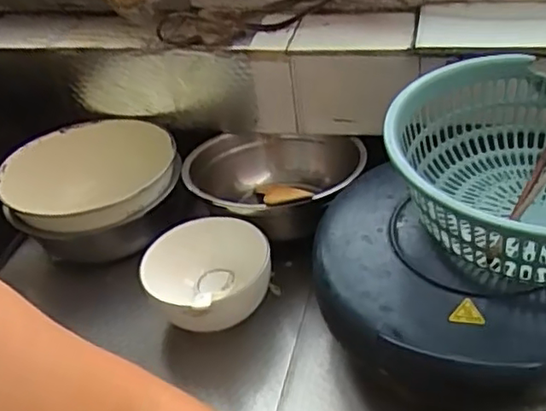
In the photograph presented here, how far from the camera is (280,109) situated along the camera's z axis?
77.4 cm

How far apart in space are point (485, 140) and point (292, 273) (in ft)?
0.852

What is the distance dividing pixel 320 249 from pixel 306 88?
0.243 m

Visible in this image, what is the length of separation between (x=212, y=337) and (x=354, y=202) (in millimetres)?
206

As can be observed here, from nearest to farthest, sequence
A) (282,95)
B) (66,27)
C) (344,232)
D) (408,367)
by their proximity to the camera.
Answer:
(408,367), (344,232), (282,95), (66,27)

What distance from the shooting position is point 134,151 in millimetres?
828

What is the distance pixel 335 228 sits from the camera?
0.596 metres

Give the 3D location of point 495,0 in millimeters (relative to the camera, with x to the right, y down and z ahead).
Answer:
(261, -241, 703)

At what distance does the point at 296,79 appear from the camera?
746mm

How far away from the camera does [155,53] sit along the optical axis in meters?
0.758

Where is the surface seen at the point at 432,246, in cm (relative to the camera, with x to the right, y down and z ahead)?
(14.5, 3.7, 54.3)

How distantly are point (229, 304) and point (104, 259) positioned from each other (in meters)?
0.225

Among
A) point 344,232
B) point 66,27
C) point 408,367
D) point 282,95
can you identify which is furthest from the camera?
point 66,27

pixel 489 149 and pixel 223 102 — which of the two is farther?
pixel 223 102

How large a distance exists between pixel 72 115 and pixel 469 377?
24.66 inches

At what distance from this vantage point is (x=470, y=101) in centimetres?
60.9

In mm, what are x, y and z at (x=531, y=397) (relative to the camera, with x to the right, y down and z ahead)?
(205, 152, 461)

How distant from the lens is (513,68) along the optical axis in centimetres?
59.9

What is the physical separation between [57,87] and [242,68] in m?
0.255

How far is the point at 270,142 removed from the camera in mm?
806

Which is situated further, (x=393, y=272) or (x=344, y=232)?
(x=344, y=232)

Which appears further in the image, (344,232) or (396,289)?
(344,232)

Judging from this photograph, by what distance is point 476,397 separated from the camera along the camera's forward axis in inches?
18.82
